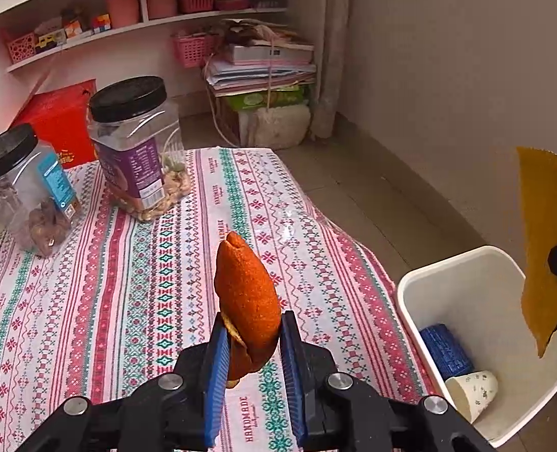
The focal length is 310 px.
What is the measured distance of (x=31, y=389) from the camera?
206 millimetres

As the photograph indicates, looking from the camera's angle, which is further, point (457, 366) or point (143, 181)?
point (457, 366)

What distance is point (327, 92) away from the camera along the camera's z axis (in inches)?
35.91

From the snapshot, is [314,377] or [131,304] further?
[131,304]

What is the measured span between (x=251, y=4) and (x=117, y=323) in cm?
103.5

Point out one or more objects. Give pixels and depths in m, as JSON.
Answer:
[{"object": "bare wall", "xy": [490, 63], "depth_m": 0.489}, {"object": "patterned tablecloth", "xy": [120, 316], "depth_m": 0.286}, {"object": "white trash bin", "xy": [455, 273], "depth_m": 0.374}, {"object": "paper cup", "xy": [472, 392], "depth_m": 0.335}]

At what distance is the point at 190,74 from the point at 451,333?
1.207 metres

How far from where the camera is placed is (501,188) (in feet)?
1.858

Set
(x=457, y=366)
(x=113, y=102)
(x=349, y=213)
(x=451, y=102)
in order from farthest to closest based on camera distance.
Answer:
(x=349, y=213)
(x=451, y=102)
(x=457, y=366)
(x=113, y=102)

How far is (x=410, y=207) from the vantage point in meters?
0.843

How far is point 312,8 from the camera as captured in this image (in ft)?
2.606

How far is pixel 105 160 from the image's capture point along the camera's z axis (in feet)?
1.116

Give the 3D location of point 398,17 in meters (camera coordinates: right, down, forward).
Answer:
(0.337, -0.574, 0.672)

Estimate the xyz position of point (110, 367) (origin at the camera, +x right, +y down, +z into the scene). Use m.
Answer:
(-0.158, 0.134, 0.244)

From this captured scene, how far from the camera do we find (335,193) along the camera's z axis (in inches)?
34.30

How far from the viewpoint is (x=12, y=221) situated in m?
0.280

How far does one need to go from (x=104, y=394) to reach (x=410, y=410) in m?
0.269

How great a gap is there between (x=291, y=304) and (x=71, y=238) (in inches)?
11.83
